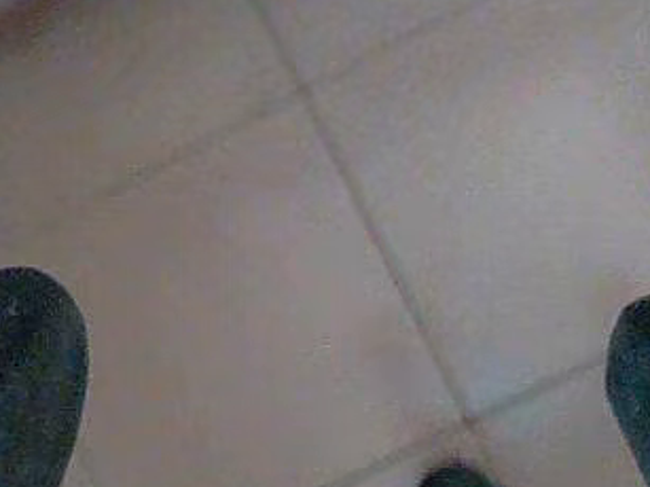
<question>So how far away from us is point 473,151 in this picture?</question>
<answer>66.9 centimeters, roughly.</answer>
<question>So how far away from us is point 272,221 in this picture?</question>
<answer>67.7 centimeters, roughly.</answer>
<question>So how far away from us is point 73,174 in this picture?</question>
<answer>68.7 centimeters, roughly.</answer>
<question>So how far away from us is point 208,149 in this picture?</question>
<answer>68.4 centimeters, roughly.</answer>
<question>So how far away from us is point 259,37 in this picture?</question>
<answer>68.7 centimeters, roughly.</answer>
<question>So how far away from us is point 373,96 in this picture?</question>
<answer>67.9 centimeters, roughly.</answer>
